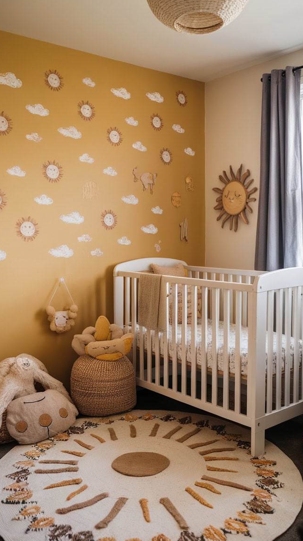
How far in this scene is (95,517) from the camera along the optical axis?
1.75 m

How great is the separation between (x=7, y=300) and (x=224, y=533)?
1825mm

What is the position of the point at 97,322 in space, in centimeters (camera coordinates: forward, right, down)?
(290, -35, 33)

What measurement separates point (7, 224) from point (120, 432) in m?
1.42

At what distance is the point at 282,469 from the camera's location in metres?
2.12

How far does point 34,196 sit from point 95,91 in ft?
2.96

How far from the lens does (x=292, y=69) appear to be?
289 centimetres

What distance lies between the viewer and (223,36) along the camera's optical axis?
280cm

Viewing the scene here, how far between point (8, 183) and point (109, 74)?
44.6 inches

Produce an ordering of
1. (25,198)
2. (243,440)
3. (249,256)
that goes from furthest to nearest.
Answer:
(249,256) → (25,198) → (243,440)

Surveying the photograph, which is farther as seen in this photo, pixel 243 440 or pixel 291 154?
pixel 291 154

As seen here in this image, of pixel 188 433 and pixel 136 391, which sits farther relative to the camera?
pixel 136 391

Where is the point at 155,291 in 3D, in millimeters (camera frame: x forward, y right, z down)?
(2813, 23, 128)

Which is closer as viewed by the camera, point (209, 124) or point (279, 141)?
point (279, 141)

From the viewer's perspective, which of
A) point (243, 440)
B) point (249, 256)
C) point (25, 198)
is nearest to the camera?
point (243, 440)

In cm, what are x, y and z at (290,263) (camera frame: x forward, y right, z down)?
(294, 91, -4)

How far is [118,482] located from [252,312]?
98 cm

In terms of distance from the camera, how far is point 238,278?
3.13 meters

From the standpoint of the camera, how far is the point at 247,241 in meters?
3.47

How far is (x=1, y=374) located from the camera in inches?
104

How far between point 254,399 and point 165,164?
6.69 feet

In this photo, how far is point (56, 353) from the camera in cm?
308

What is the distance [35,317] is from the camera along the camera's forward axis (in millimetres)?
2973
